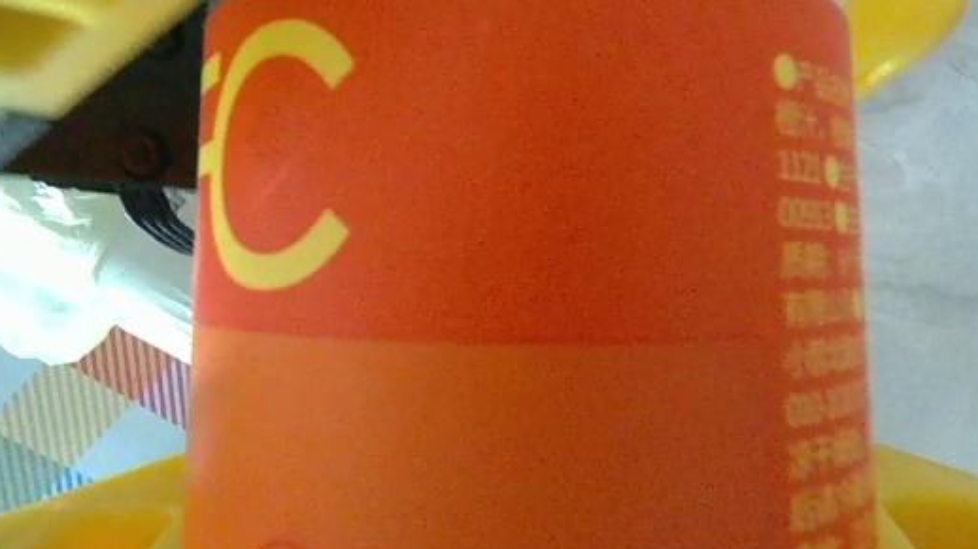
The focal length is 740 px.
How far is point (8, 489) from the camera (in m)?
0.679
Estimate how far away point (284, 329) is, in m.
0.046
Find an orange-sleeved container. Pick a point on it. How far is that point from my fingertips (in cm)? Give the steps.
Where the fingertips would meet: at (520, 463), depth ~ 9.3 cm
Orange-sleeved container: at (531, 349), depth ~ 4.3 cm
Ahead = object depth - fingertip depth = 4.3 - 9.3 = -5.0 cm
Right of the fingertips ~ 0.0 cm
Down from the fingertips ~ -2.6 cm
Distance = sqrt(ahead**2 + right**2 + down**2) = sqrt((-5.0)**2 + 0.0**2 + (-2.6)**2) = 5.6 cm
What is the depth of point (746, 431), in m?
0.046
